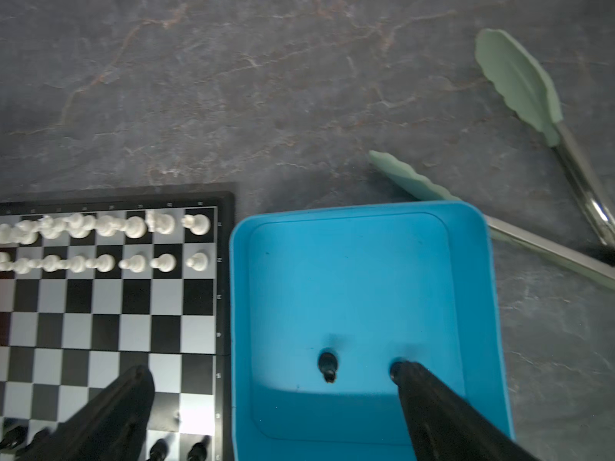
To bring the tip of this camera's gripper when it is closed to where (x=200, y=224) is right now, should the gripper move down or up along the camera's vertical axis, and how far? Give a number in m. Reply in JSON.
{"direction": "up", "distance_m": 0.055}

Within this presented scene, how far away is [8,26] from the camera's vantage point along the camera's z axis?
0.28m

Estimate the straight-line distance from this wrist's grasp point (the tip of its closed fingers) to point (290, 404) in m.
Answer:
0.17

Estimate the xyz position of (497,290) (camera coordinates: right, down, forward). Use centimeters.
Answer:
(15.8, 4.7, 24.1)

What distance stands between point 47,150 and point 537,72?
48.3 centimetres

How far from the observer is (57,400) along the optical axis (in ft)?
0.73

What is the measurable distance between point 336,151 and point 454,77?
12.6cm

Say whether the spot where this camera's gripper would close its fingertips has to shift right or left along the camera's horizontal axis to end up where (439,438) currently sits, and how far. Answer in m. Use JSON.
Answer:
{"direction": "right", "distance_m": 0.050}

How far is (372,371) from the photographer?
9.27 inches

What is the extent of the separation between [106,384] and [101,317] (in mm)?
59

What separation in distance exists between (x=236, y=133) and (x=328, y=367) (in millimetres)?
223

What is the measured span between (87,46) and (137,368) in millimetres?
375

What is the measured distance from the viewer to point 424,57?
0.26 metres

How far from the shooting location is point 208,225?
0.760 ft

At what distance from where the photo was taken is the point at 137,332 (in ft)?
0.74

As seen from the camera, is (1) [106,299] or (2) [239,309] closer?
(2) [239,309]

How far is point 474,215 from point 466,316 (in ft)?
0.26

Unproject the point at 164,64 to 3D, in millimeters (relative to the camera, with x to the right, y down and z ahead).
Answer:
(-160, -175, 269)

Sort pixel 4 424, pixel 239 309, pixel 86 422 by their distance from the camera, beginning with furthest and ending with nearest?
pixel 4 424 → pixel 239 309 → pixel 86 422

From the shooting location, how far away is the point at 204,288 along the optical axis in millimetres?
229

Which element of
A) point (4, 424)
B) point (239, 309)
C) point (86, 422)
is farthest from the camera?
point (4, 424)

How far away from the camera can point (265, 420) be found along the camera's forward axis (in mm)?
231

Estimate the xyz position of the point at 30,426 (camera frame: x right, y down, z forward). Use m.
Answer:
(-0.270, 0.180, 0.219)

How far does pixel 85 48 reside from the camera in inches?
10.78

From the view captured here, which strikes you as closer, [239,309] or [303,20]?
[239,309]

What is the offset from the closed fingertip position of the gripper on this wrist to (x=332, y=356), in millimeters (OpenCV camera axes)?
(34, 54, 139)

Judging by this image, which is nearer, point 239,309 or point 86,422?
point 86,422
